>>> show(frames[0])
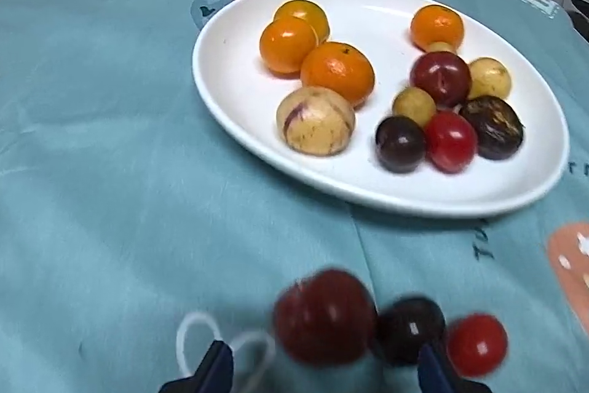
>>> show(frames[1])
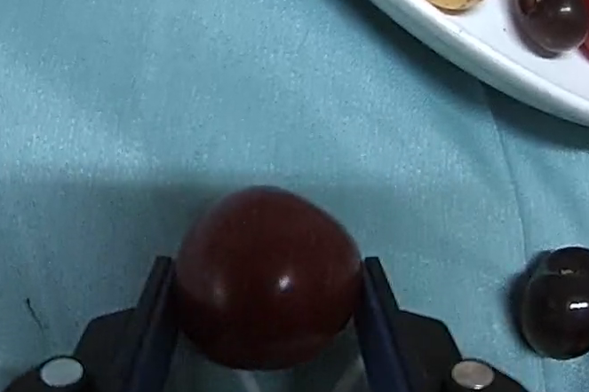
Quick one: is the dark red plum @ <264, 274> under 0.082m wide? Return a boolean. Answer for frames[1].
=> True
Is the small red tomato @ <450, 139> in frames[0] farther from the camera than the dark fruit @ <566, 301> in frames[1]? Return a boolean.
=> True
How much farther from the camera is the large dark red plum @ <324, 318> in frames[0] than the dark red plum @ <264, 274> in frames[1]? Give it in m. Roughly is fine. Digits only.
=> 0.03
